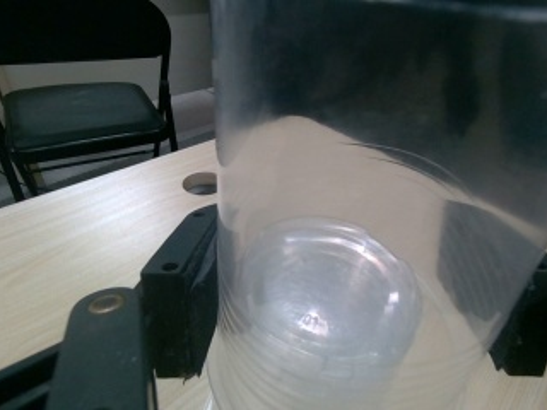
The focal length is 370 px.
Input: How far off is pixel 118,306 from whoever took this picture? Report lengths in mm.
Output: Estimated at 66mm.
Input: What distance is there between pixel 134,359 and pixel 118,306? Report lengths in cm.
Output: I'd say 1.4cm.
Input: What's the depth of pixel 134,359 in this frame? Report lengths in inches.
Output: Roughly 2.2in from the viewpoint.
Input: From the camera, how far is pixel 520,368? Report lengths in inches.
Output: Around 2.8in.
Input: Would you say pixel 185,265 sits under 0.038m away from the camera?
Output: no
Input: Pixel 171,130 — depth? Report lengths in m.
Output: About 1.125m from the camera.
